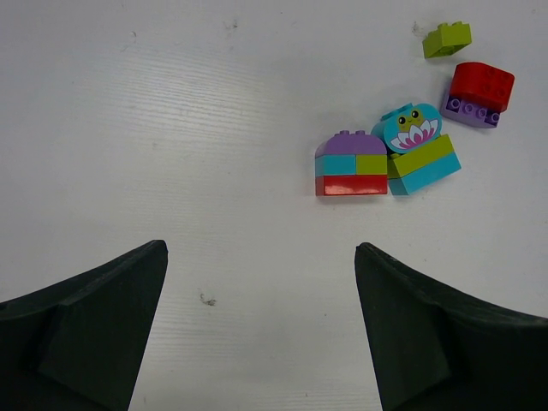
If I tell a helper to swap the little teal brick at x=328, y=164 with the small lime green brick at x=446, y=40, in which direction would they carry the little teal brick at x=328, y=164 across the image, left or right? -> right
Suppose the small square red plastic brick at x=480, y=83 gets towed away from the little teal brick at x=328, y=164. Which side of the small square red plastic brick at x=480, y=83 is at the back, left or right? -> left
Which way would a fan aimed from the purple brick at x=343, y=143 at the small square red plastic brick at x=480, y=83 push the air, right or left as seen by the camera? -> right
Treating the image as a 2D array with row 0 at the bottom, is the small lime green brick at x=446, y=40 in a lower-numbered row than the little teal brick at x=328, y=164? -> no
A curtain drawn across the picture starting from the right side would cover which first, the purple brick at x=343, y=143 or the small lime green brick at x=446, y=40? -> the small lime green brick
